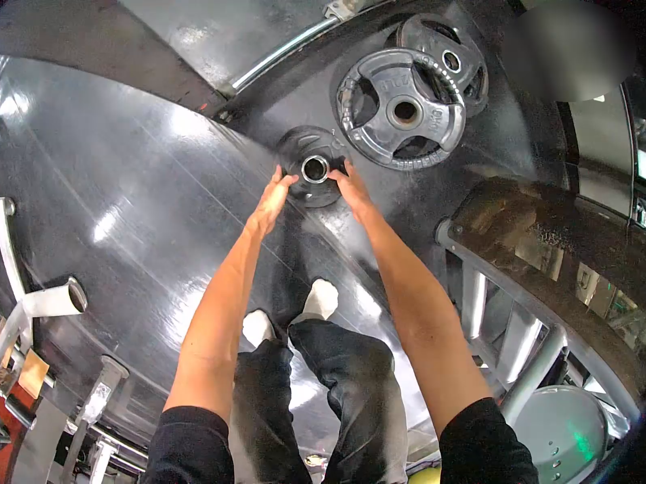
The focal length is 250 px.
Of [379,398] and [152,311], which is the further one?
[152,311]

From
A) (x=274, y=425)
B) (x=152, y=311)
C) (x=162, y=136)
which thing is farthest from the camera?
(x=152, y=311)

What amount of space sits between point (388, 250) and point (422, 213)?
0.420 metres

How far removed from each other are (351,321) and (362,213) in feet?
1.647

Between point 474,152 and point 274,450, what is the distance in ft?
3.072

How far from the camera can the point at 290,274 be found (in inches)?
27.49

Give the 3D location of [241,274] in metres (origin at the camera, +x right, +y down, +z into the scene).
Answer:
(-0.110, 0.043, 0.318)

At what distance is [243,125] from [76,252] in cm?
72.3

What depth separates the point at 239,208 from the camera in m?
0.618

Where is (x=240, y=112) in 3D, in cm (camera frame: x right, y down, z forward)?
(-19.1, -31.6, 51.6)

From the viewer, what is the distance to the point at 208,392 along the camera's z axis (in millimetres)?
192

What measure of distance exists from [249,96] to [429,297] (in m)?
0.566

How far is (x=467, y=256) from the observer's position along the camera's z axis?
0.603m

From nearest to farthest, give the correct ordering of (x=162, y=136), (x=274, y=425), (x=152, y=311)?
(x=274, y=425), (x=162, y=136), (x=152, y=311)

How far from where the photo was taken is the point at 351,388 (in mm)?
340

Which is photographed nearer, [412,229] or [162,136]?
[162,136]

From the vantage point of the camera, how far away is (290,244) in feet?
2.184

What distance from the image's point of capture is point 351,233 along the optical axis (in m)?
0.699

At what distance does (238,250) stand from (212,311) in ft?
0.350

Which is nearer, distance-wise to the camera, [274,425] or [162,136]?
[274,425]

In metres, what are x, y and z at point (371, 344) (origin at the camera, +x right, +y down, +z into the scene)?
(0.092, 0.184, 0.418)

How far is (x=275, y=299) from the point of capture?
2.344ft

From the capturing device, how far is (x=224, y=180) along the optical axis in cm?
58.1
